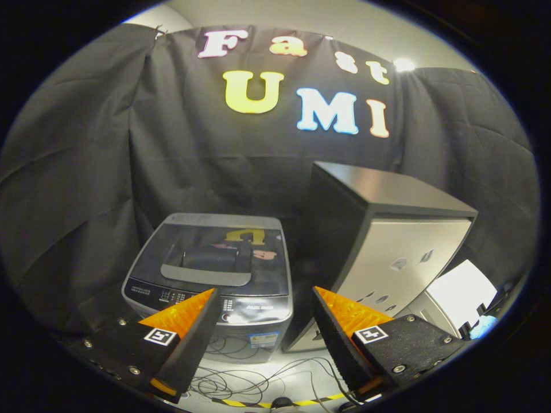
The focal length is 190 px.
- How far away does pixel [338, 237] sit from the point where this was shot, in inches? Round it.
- Pixel [338, 237] sits about 13 inches away.
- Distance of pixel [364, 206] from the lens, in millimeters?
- Somewhere near 257 millimeters.
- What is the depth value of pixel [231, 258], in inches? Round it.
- Around 17 inches.
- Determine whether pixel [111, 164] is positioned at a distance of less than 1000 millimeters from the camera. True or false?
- True.
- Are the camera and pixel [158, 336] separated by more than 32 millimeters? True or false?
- True.
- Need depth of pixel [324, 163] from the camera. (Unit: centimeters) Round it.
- It's roughly 51 centimeters from the lens.
